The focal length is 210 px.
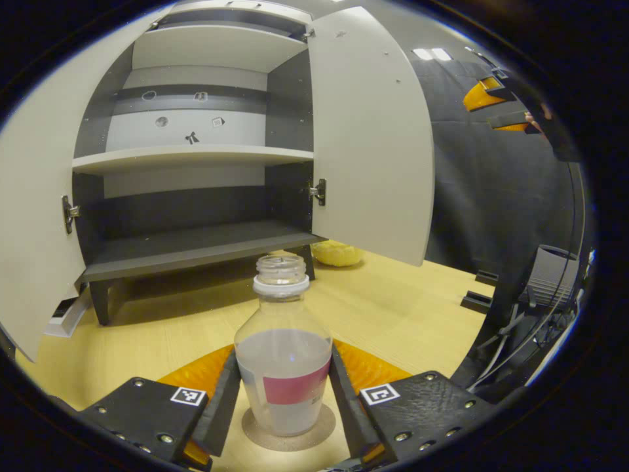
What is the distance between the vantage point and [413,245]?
0.31 metres

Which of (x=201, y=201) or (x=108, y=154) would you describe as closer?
(x=108, y=154)

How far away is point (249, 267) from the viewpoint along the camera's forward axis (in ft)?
1.86

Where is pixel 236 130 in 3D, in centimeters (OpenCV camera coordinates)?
(-23.0, -38.8, 55.5)

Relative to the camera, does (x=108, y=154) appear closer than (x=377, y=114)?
Yes

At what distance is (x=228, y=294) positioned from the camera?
1.377 feet

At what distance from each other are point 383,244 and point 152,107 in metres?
0.72

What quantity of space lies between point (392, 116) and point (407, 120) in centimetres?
2.9

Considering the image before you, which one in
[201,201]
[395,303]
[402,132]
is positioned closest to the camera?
[402,132]

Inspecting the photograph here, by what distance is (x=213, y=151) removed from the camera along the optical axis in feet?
0.94

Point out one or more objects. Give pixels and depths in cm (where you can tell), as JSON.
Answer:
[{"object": "yellow plush", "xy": [337, 254], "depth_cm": 59.1}, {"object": "round coaster", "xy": [289, 443]}, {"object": "clear bottle", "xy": [283, 367]}, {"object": "grey ribbed bin", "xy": [552, 276]}, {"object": "cabinet", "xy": [194, 157]}]

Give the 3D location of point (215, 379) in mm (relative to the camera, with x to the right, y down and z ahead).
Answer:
(-48, 89, 78)

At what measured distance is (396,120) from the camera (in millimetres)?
278

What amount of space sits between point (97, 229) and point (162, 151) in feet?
1.05

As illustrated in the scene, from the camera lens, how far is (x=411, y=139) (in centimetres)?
27.1

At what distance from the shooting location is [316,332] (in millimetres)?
110

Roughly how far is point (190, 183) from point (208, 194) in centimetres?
6.2

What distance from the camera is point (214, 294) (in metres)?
0.41
